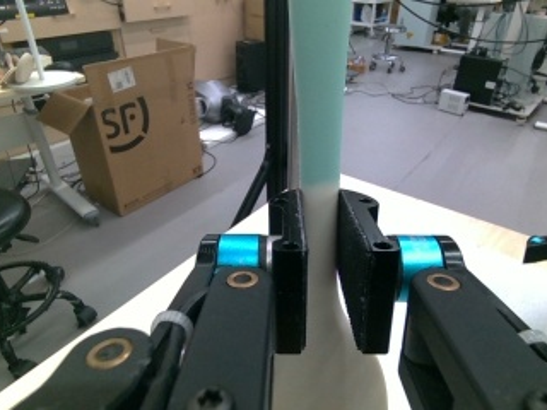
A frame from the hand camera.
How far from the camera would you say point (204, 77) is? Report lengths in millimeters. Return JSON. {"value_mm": 3183}
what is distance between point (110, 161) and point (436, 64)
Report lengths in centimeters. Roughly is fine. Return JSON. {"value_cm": 415}
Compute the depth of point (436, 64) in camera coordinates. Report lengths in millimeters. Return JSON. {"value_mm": 4398}
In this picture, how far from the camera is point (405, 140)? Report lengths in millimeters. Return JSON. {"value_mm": 2488}
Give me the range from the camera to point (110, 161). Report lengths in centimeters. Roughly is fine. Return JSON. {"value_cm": 160}
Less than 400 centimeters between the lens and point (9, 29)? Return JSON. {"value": true}
